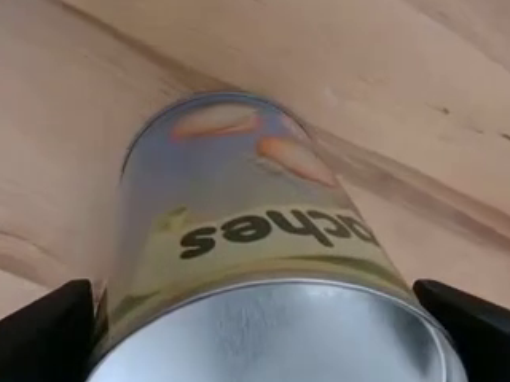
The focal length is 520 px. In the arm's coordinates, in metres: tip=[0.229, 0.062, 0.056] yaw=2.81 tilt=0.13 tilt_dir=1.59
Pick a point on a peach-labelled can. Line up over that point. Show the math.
Peach-labelled can: pixel (255, 336)
Going straight down, the gripper lands at: (261, 297)
Gap right in the image: about -0.004 m
Gap up in the image: about 0.007 m, ignoring height (the point only appears below the landing spot because of the viewpoint)
Image right, in the arm's axes = (cos(yaw), sin(yaw)) = (cos(2.81), sin(2.81)) = (-0.946, 0.326)
Image up, in the arm's axes = (-sin(yaw), cos(yaw)) = (-0.326, -0.946)
Move = gap right * image right + gap up * image up = -0.004 * (-0.946, 0.326) + 0.007 * (-0.326, -0.946) = (0.002, -0.008) m
New position = tip + move = (0.229, 0.062) + (0.002, -0.008) = (0.231, 0.054) m
Length of the move = sqrt(0.002^2 + (-0.008)^2) = 0.008 m
Lined up to begin with (within 0.02 m)? 0.008 < 0.02, so yes
